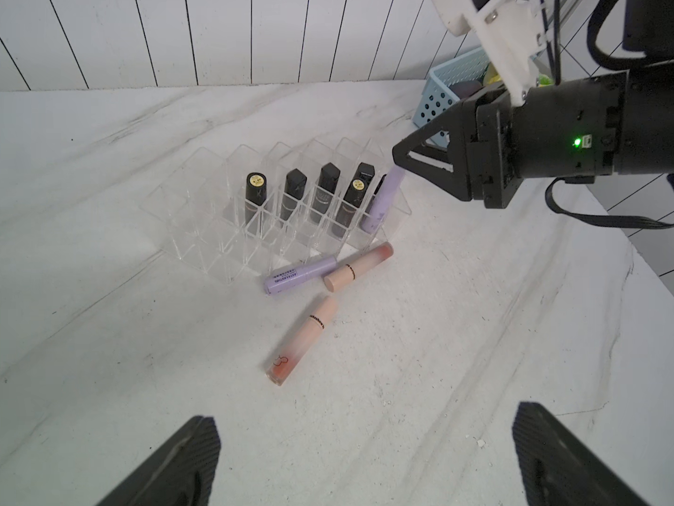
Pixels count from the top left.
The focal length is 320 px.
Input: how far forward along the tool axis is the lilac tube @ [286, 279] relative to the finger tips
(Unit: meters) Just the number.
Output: 0.216
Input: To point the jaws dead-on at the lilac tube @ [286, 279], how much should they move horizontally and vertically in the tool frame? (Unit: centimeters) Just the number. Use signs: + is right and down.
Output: [-6.3, 8.8]
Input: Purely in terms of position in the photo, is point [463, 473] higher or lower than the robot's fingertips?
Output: lower
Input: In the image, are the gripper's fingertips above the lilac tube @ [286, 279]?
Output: no
